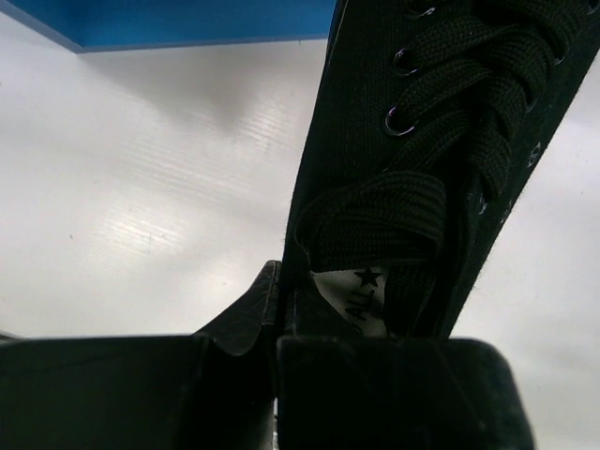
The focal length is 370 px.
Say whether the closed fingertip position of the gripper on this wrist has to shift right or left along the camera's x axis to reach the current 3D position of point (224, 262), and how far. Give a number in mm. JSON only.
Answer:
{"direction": "left", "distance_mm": 66}

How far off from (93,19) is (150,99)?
0.070 meters

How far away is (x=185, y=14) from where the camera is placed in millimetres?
293

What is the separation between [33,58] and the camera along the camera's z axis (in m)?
0.297

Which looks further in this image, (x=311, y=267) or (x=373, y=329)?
(x=373, y=329)

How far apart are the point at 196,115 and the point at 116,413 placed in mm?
318

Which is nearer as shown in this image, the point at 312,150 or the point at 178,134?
the point at 312,150

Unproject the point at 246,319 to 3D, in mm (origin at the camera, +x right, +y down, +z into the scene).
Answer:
(-14, 21, 88)

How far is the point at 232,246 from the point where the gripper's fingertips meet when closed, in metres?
0.197

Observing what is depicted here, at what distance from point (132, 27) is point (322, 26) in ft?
0.507

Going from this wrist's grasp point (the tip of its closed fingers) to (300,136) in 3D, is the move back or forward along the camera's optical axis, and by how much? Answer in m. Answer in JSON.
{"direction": "forward", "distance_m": 0.178}

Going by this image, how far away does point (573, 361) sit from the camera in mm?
389

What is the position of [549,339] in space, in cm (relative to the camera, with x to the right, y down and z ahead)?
(26.1, 11.5, 38.2)

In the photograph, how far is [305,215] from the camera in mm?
114

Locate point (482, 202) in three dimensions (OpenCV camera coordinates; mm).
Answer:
(59, -9, 120)

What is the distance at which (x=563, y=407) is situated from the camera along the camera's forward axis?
39.7cm

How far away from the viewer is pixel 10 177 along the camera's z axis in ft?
1.023

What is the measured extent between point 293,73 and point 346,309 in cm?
24.9

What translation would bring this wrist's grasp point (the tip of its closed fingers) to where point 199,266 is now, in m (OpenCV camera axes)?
(-0.090, 0.017, 0.189)

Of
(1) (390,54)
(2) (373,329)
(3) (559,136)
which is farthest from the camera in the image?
(3) (559,136)

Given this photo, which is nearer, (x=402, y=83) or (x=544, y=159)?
(x=402, y=83)

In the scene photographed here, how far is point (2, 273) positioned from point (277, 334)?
0.355 metres

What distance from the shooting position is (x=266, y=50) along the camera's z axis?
31.3 cm

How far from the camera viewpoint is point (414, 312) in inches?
4.90

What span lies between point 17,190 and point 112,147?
9.0 centimetres

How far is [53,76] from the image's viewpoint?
0.301 meters

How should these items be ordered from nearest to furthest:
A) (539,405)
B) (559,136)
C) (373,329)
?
(373,329)
(559,136)
(539,405)
